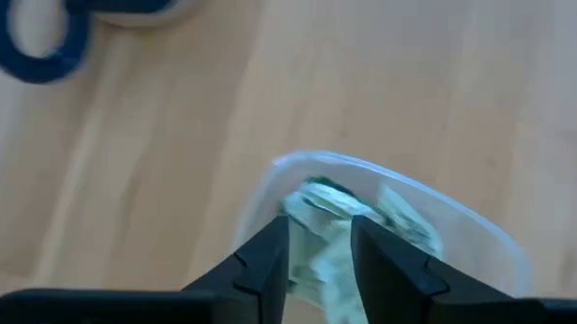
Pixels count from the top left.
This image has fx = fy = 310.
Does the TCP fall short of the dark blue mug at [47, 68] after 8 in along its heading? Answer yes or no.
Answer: No
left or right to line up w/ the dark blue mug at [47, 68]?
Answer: Left
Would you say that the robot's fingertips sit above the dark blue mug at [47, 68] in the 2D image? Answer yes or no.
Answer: No
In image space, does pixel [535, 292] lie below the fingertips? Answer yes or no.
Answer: Yes
